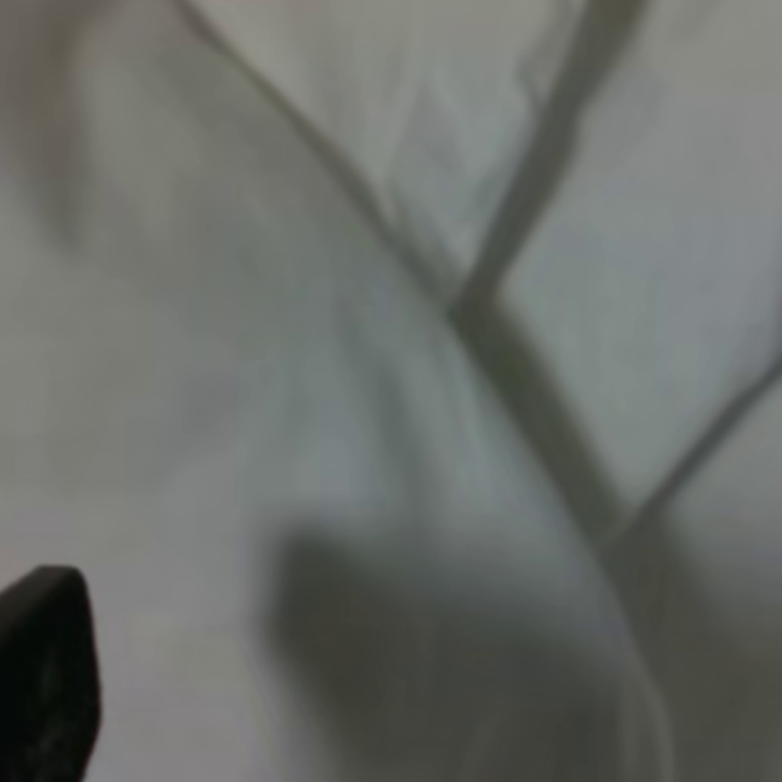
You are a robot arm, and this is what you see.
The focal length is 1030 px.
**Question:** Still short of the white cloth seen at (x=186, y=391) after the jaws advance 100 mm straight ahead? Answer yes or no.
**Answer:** no

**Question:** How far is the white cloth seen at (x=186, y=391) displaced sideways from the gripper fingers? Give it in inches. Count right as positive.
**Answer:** -1.9

